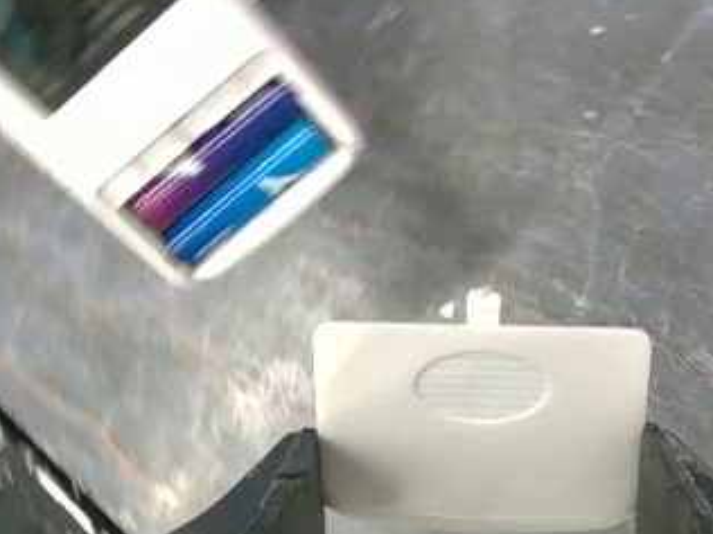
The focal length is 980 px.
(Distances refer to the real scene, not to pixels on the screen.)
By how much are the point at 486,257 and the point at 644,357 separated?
164mm

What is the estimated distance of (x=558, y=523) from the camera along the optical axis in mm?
146

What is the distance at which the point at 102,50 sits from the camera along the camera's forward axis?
0.644 ft

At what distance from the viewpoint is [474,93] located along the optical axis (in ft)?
0.998

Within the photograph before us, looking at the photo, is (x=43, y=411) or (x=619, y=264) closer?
(x=619, y=264)

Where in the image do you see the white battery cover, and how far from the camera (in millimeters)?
(483, 406), 139 millimeters

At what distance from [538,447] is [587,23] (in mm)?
191

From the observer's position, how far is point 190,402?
320 millimetres

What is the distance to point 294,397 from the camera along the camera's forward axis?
1.019 ft

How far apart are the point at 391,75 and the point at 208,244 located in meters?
0.116

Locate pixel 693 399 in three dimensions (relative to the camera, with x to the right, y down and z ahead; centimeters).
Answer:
(10.0, 3.9, 27.7)

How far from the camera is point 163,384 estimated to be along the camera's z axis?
0.323 m

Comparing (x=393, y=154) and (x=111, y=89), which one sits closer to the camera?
(x=111, y=89)

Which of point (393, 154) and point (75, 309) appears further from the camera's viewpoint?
point (75, 309)

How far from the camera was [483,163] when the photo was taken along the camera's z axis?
30.1 centimetres

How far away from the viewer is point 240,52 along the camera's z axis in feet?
0.657

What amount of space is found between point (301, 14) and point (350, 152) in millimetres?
121

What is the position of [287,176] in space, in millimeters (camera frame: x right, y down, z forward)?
(-14, -19, 215)
